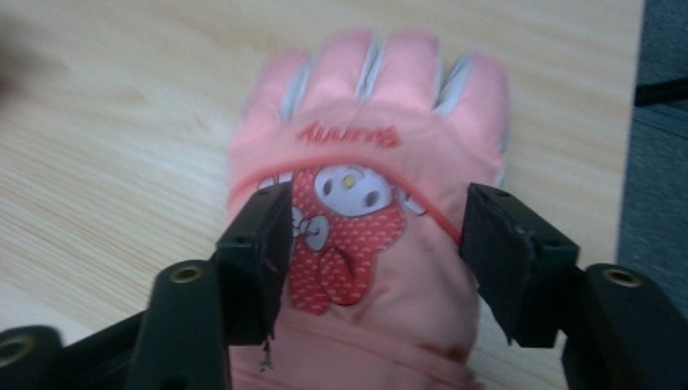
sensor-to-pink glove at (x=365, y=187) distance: 10 cm
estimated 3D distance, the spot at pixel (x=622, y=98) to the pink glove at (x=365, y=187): 17 cm
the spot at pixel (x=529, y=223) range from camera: 7 cm
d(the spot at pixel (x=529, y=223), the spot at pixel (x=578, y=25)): 19 cm
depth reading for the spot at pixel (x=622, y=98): 18 cm
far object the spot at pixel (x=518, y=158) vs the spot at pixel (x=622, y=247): the spot at pixel (x=622, y=247)
